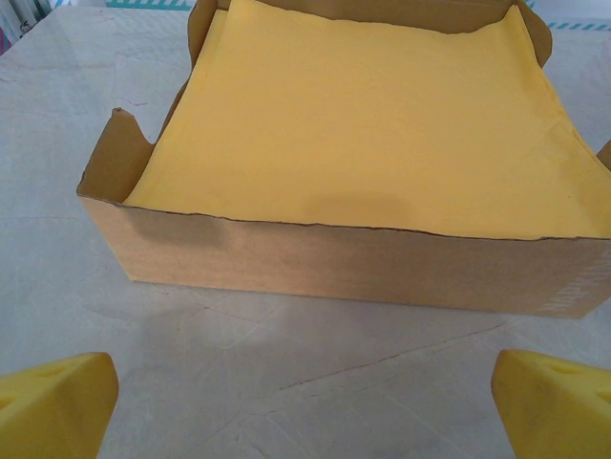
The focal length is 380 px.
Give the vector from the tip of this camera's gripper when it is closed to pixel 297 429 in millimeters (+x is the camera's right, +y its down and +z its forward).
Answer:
(-2, 37, 42)

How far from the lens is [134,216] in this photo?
128 millimetres

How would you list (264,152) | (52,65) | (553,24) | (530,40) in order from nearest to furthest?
(264,152), (530,40), (52,65), (553,24)

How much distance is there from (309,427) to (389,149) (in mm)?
130

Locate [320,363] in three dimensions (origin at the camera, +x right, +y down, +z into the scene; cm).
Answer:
(0.8, 5.3, 15.0)

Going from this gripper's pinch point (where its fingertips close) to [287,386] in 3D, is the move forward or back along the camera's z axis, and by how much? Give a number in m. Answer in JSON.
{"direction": "forward", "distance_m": 0.051}

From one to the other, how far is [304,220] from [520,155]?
11.7 cm

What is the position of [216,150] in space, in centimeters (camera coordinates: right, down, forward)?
(-4.1, -3.9, 18.5)

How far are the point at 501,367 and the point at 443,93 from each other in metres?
0.175

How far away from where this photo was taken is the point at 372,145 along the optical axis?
18.9 centimetres

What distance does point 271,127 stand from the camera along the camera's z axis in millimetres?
195

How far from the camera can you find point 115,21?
341 millimetres

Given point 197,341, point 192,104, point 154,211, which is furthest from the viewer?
point 192,104

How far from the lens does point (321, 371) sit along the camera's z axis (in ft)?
0.486

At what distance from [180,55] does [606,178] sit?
0.295m

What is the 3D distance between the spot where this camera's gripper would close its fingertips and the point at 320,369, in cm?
6.0

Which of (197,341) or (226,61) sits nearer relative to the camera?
(197,341)

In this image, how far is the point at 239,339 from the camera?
155mm

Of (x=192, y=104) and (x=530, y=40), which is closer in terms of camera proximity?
(x=192, y=104)

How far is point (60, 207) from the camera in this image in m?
0.199

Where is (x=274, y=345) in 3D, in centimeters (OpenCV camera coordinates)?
(-1.1, 4.7, 15.4)

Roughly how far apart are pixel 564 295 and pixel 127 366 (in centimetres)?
17.6

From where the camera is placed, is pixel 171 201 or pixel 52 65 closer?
pixel 171 201

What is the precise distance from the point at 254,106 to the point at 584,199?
0.539 ft

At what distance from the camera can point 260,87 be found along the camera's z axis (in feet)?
0.705

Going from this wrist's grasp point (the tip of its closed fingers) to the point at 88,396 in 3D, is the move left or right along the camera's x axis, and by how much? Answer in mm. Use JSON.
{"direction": "left", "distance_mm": 48}

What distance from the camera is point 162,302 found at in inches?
6.50
